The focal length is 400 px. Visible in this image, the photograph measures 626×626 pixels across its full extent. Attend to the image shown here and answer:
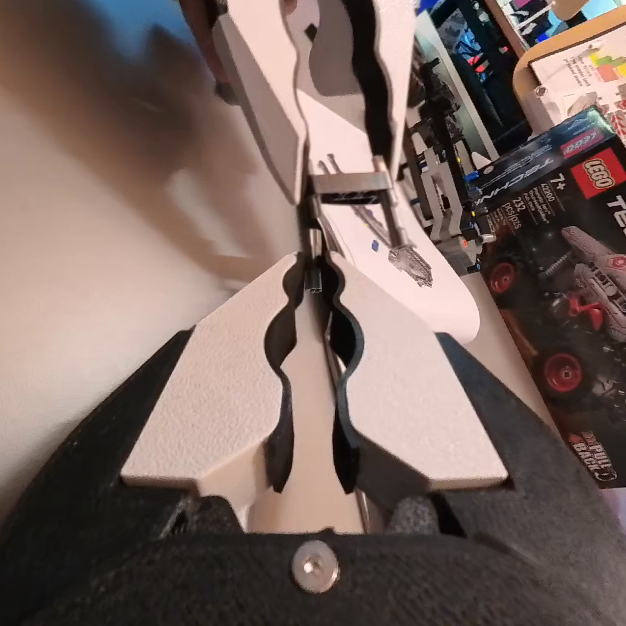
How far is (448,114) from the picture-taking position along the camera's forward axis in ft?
0.993

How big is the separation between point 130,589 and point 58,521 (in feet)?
0.061

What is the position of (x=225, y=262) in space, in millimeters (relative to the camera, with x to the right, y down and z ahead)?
(-38, -23, 172)

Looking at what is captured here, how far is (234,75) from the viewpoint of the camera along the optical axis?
12.9cm

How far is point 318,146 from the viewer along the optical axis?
262 mm

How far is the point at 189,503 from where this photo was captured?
63mm

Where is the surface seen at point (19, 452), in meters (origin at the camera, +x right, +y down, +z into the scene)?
(-0.075, 0.035, 0.104)

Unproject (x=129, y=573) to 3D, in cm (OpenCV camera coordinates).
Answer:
(-2.3, 3.2, 5.1)

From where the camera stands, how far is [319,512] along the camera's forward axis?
159 millimetres

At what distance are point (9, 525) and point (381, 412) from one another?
6.0cm

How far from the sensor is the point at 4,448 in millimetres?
102

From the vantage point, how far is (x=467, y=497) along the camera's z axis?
6.3 cm

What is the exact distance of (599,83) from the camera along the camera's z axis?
1.391ft

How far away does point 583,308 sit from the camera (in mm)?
332
